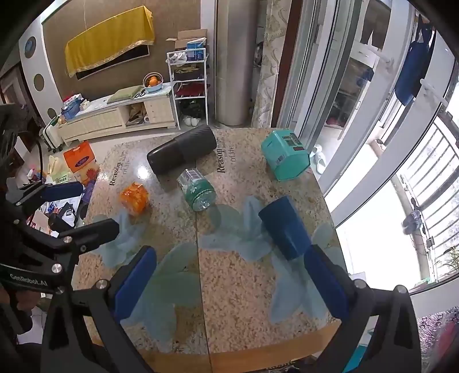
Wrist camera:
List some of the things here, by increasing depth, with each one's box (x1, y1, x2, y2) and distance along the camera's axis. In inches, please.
blue cup: [258, 196, 312, 260]; 12.6 in
orange plastic package: [120, 182, 148, 216]; 13.3 in
green glass jar: [177, 169, 216, 211]; 13.4 in
teal green box: [261, 129, 310, 181]; 14.4 in
black cylindrical bottle: [147, 125, 217, 175]; 16.3 in
fruit bowl: [143, 72, 164, 93]; 50.6 in
white slipper: [314, 152, 326, 175]; 60.0 in

